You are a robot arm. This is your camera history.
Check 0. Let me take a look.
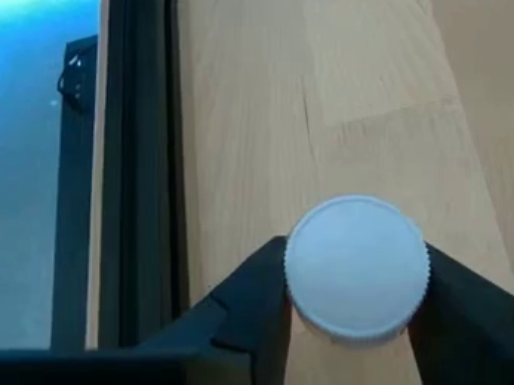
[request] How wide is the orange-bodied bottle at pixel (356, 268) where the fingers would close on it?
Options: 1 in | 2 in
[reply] 1 in
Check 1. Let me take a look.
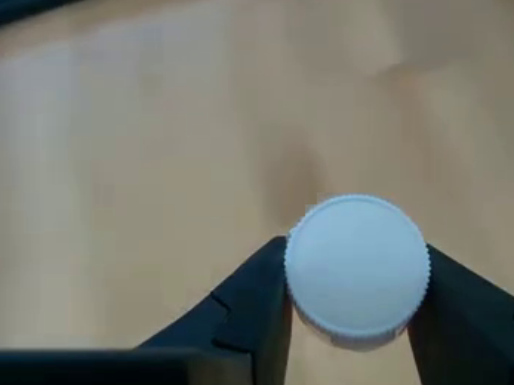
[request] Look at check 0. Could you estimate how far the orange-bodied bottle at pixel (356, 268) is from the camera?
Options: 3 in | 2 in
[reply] 3 in
